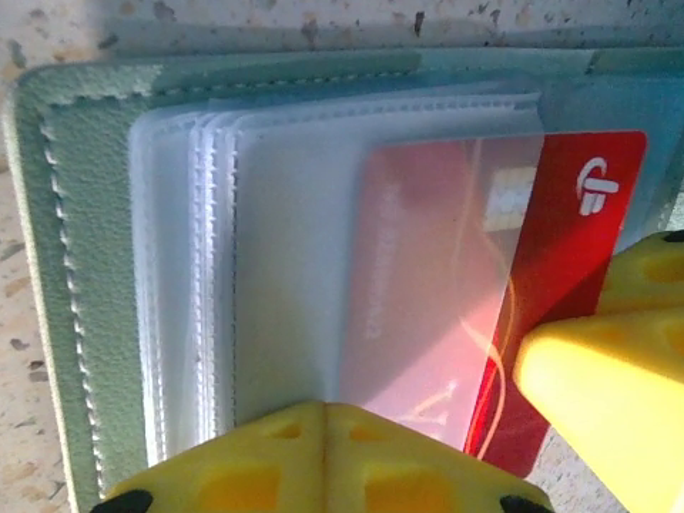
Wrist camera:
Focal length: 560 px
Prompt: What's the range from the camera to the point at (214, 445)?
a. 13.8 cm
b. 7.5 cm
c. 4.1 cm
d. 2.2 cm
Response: b. 7.5 cm

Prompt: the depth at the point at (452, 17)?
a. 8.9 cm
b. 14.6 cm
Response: a. 8.9 cm

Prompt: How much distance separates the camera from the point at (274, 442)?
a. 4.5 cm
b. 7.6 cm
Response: b. 7.6 cm

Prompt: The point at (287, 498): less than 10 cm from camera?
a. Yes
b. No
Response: a. Yes

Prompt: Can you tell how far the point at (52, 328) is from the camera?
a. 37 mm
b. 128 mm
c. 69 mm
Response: c. 69 mm

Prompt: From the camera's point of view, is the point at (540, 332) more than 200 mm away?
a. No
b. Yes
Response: a. No

